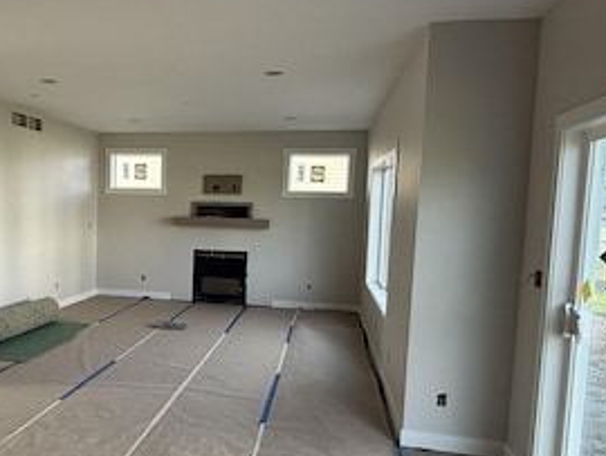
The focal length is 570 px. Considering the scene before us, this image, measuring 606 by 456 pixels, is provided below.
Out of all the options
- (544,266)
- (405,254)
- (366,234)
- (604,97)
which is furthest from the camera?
(366,234)

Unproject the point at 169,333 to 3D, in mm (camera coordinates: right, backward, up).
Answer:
(-1627, -6615, -1268)

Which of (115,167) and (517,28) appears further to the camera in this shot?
(115,167)

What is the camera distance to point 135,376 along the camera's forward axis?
4.85 metres

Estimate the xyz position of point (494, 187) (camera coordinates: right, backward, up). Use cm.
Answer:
(110, -392, 23)

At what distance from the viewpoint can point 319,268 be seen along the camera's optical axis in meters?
8.95

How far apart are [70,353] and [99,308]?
97.5 inches

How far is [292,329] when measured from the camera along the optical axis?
7.38 metres

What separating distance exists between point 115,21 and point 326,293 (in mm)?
6076

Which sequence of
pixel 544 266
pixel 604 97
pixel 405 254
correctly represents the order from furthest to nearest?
pixel 405 254 → pixel 544 266 → pixel 604 97

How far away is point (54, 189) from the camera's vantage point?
750 cm

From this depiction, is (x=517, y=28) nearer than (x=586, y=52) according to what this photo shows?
No

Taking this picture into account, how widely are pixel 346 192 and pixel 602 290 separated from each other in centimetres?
583

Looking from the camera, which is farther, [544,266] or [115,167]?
[115,167]

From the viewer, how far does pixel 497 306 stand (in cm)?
395

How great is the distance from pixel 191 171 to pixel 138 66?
421 centimetres

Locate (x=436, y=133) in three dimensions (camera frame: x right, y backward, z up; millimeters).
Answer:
(763, -3908, 573)

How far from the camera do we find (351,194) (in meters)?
8.85

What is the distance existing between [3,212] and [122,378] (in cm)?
285

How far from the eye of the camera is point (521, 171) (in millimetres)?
3908

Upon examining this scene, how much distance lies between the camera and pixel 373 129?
8.07 m

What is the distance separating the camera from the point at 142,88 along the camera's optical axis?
567cm

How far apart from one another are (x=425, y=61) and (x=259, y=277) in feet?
18.0
